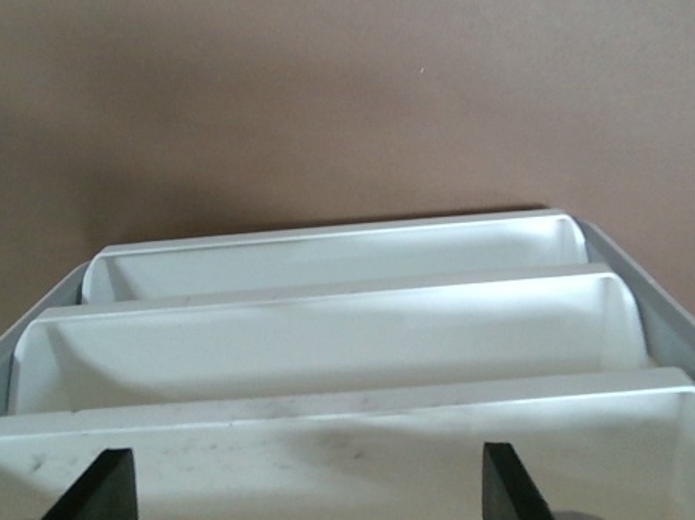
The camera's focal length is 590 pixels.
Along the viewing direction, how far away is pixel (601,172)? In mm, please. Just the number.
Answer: 307
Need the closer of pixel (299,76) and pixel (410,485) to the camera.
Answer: pixel (410,485)
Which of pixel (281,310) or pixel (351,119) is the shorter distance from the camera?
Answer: pixel (281,310)
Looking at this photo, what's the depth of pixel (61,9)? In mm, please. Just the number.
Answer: 275
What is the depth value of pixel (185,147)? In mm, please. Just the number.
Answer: 304
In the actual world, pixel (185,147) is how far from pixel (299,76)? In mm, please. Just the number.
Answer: 71
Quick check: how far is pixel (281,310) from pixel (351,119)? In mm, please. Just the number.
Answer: 106
